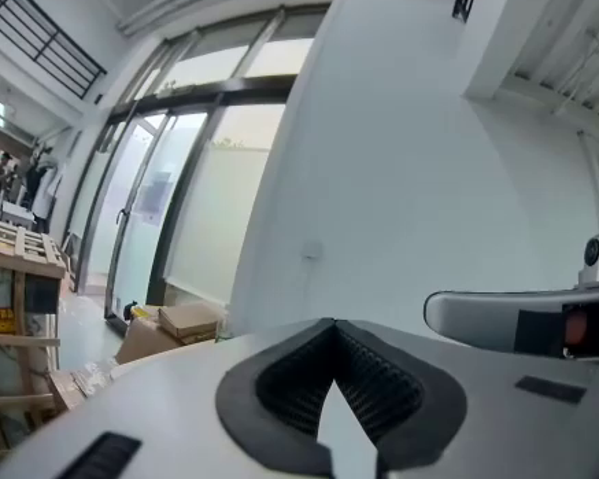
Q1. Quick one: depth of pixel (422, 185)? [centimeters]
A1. The depth is 90.3 cm.

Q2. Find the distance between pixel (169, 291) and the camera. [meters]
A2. Approximately 1.678 m.

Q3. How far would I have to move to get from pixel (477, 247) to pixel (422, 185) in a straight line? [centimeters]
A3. Around 41.7 cm, point to point.

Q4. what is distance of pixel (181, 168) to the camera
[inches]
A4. Estimated at 70.1 in.

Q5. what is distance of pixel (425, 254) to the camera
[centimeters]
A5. Looks like 85.5 cm.

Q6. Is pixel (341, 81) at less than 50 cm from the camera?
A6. no

